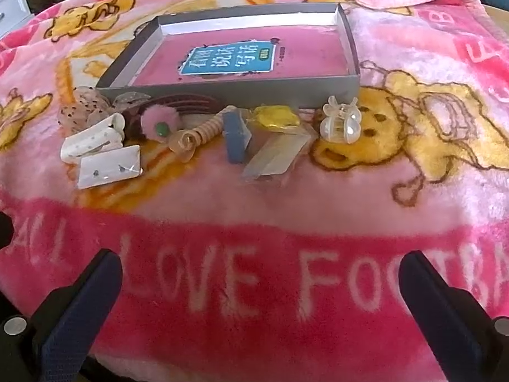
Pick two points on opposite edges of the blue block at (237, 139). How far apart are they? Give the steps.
Physical size ~ 5.3 cm
Opposite edges: (231, 108), (243, 163)
Apparent size = sqrt((243 - 231)**2 + (163 - 108)**2) = 56 px
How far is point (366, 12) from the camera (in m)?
0.503
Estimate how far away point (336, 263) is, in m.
0.224
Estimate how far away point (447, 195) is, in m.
0.245
